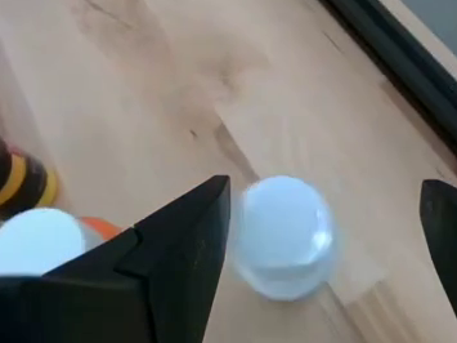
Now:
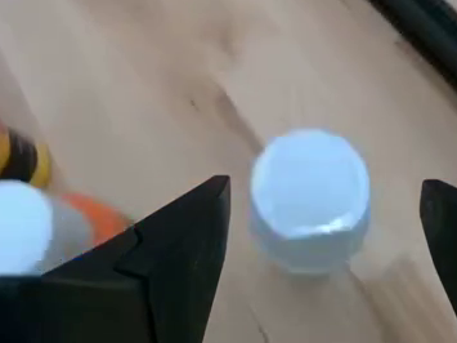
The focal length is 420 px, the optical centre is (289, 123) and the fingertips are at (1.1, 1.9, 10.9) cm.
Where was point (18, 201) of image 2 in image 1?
[52, 225]
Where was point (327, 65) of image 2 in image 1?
[318, 102]
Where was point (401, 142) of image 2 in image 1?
[382, 178]
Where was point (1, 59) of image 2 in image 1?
[16, 84]
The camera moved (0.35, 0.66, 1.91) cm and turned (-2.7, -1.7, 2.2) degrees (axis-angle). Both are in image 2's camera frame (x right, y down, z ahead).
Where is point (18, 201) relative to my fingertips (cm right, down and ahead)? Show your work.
In image 1: (52, 225)
Lens distortion: small
With the camera's turn undone = (52, 225) rotated by (2.7, 1.7, -2.2) degrees = (74, 211)
Shift in x = 74 - 18 = 56 px
Pixels from centre = 74 - 289 = -215 px
Depth = (focal length × move right - pixels from centre × move ahead) / shift = (420 × 0.35 - (-215) × 1.91) / 56 = (147 - (-410.65)) / 56 = 557.65 / 56 = 10.0 cm
Right of the camera = (x - centre x) × depth / focal length = (18 - 289) × 10.0 / 420 = -6.5 cm
Down from the camera = (y - centre y) × depth / focal length = (201 - 123) × 10.0 / 420 = 1.9 cm
Offset = (right, down, depth) - fingertips = (-6.5, 1.9, 10.0) - (1.1, 1.9, 10.9) = (-7.6, 0.0, -0.9) cm
Between the fingers? no
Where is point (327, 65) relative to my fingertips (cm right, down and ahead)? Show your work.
In image 1: (318, 102)
Lens distortion: small
With the camera's turn undone = (318, 102) rotated by (2.7, 1.7, -2.2) degrees = (329, 81)
Shift in y = 81 - 65 = 16 px
Pixels from centre = 81 - 123 = -42 px
Depth = (focal length × move down - pixels from centre × move ahead) / shift = (420 × 0.66 - (-42) × 1.91) / 16 = (277.2 - (-80.22)) / 16 = 357.42 / 16 = 22.3 cm
Right of the camera = (x - centre x) × depth / focal length = (327 - 289) × 22.3 / 420 = 2.0 cm
Down from the camera = (y - centre y) × depth / focal length = (65 - 123) × 22.3 / 420 = -3.1 cm
Offset = (right, down, depth) - fingertips = (2.0, -3.1, 22.3) - (1.1, 1.9, 10.9) = (0.9, -5.0, 11.4) cm
Between the fingers? no
